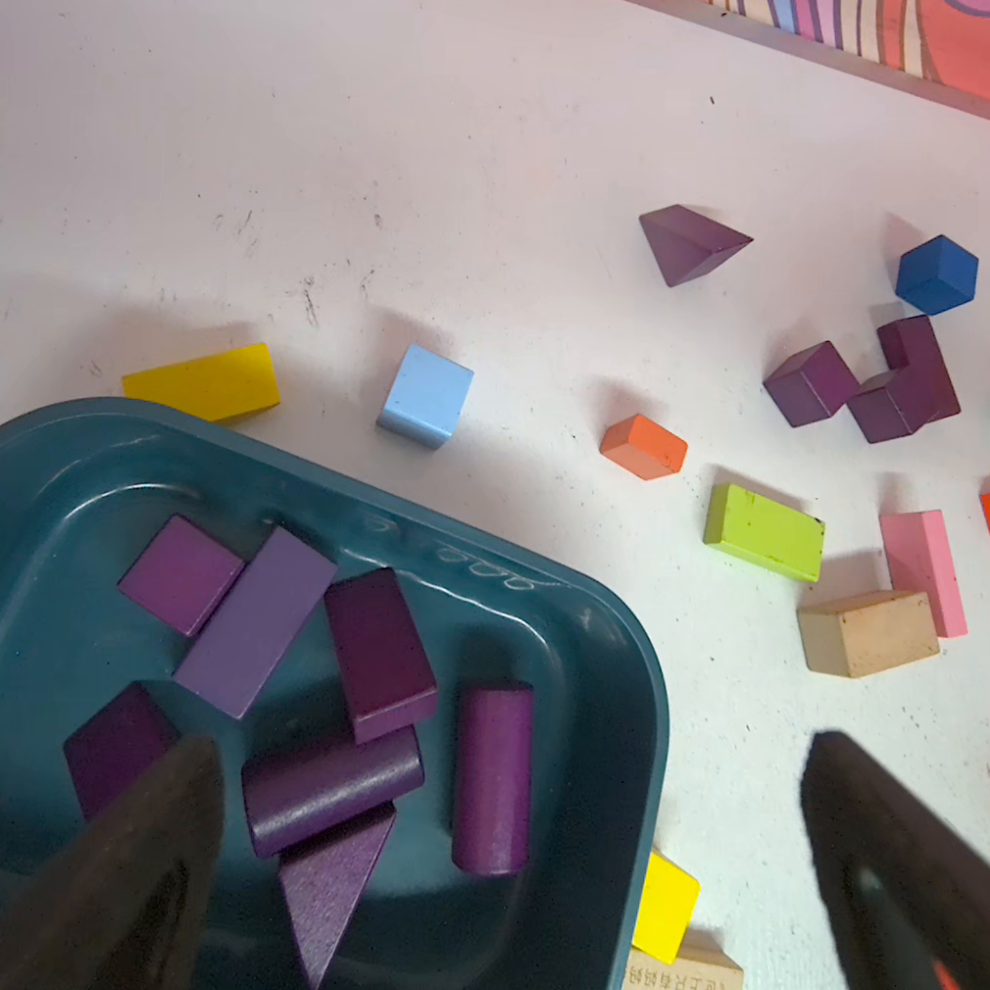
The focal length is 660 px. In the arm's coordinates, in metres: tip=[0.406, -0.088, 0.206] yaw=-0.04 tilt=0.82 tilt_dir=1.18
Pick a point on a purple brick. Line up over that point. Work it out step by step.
Purple brick: at (237, 650)
Going straight down, the gripper lands at: (363, 675)
Offset right in the picture ≈ -0.042 m
Offset up in the picture ≈ 0.007 m
Picture right, in the arm's axes = (cos(yaw), sin(yaw)) = (cos(-0.04), sin(-0.04)) = (0.999, -0.040)
Picture up, in the arm's axes = (-sin(yaw), cos(yaw)) = (0.040, 0.999)
Move = offset right × picture right + offset up × picture up = -0.042 × (0.999, -0.040) + 0.007 × (0.040, 0.999) = (-0.042, 0.009) m
Goal = tip + move = (0.406, -0.088) + (-0.042, 0.009) = (0.364, -0.079) m
Distance to move = √((-0.042)² + 0.009²) = 0.043 m
Lined up before moving (within 0.02 m)? 0.043 ≥ 0.02, so no
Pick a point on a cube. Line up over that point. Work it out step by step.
Cube: at (426, 397)
Going straight down, the gripper lands at: (363, 675)
Offset right in the picture ≈ 0.021 m
Offset up in the picture ≈ 0.099 m
Picture right, in the arm's axes = (cos(yaw), sin(yaw)) = (cos(-0.04), sin(-0.04)) = (0.999, -0.040)
Picture up, in the arm's axes = (-sin(yaw), cos(yaw)) = (0.040, 0.999)
Move = offset right × picture right + offset up × picture up = 0.021 × (0.999, -0.040) + 0.099 × (0.040, 0.999) = (0.025, 0.098) m
Goal = tip + move = (0.406, -0.088) + (0.025, 0.098) = (0.431, 0.010) m
Distance to move = √(0.025² + 0.098²) = 0.101 m
Lined up before moving (within 0.02 m)? 0.101 ≥ 0.02, so no
